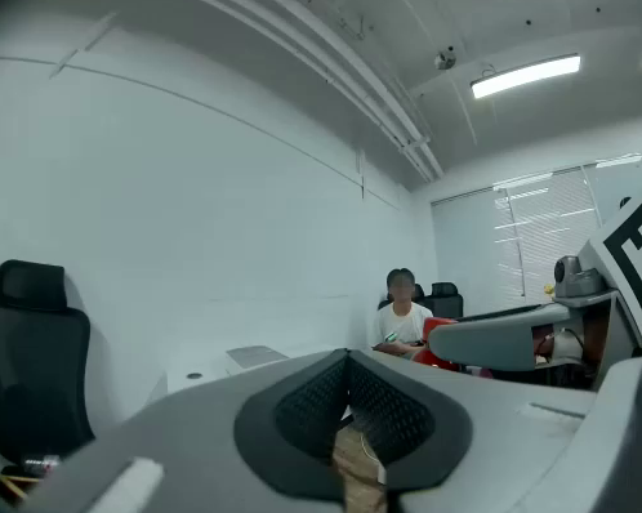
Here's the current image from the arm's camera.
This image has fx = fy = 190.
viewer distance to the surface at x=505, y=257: 181 centimeters.
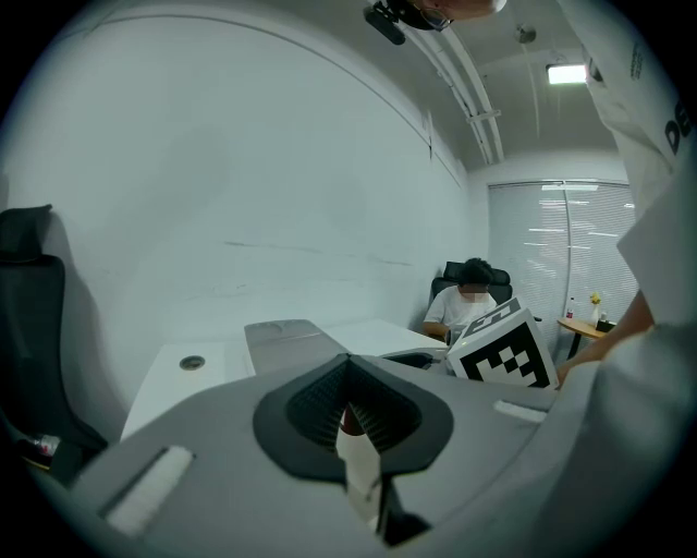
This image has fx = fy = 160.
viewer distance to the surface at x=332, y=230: 65 centimeters.
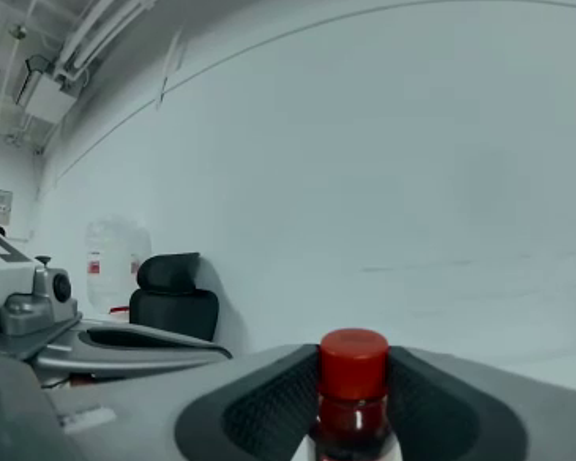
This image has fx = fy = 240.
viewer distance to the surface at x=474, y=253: 53 centimeters.
